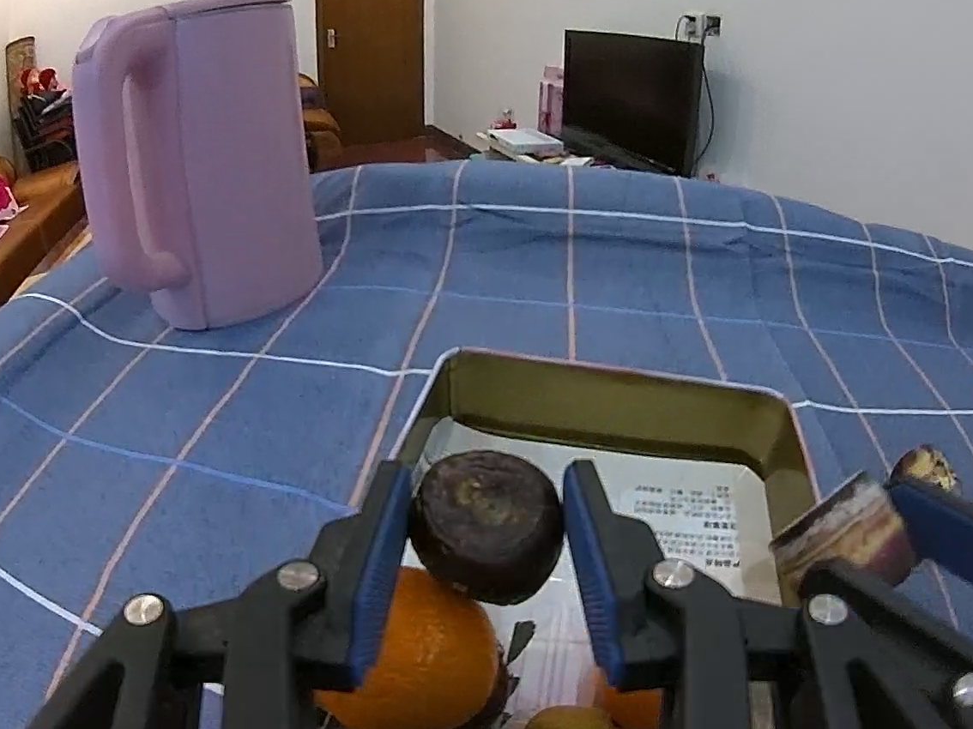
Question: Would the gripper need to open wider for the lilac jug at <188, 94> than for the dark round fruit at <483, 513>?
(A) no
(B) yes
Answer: B

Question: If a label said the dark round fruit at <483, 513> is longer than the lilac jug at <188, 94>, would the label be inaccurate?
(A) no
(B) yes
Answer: B

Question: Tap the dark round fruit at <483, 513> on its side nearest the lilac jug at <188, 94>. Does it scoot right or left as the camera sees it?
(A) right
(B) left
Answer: A

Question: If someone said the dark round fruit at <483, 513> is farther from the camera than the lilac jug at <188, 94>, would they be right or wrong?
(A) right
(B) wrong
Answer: B

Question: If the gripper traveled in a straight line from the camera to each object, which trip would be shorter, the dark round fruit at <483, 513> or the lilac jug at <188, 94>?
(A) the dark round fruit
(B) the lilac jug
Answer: A

